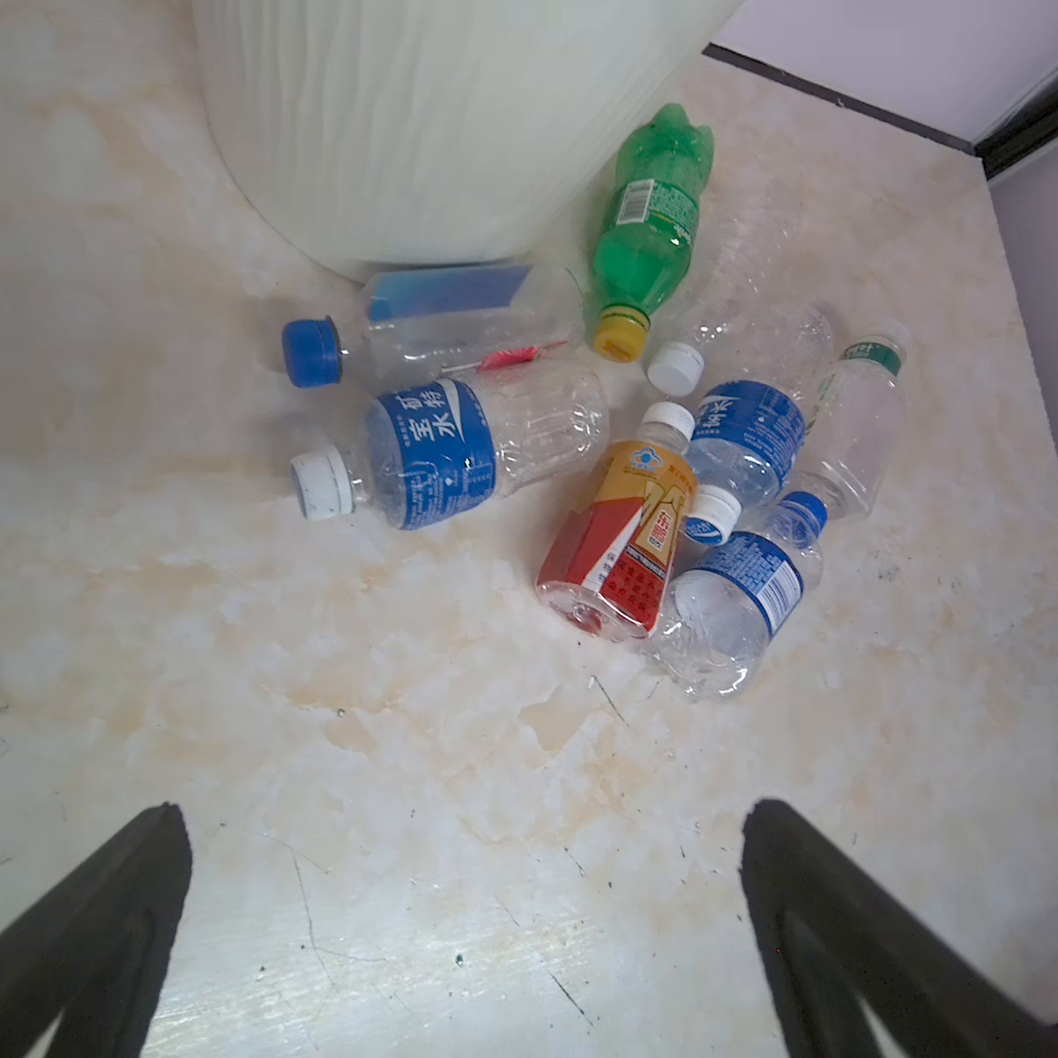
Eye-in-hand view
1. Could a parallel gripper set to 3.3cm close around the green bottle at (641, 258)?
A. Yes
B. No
B
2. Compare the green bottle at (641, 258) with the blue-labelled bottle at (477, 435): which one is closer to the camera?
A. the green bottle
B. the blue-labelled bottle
B
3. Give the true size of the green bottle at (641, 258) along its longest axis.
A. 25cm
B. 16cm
B
